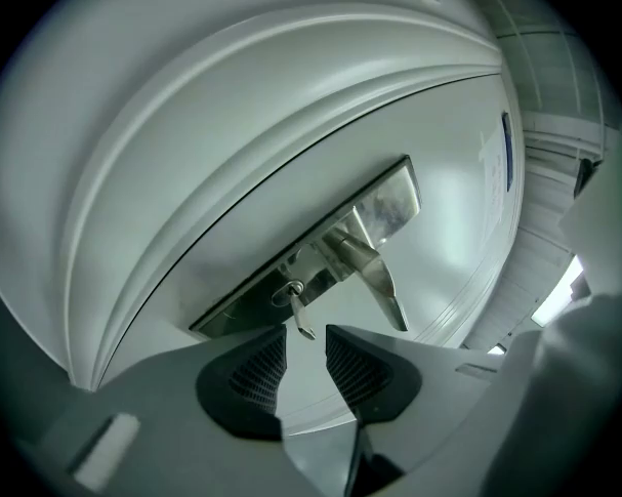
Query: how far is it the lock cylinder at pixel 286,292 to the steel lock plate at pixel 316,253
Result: approximately 4.7 centimetres
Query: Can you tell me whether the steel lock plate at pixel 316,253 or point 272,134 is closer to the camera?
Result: point 272,134
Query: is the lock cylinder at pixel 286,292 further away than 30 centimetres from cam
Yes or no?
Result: no
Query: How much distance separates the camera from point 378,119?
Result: approximately 11.6 centimetres
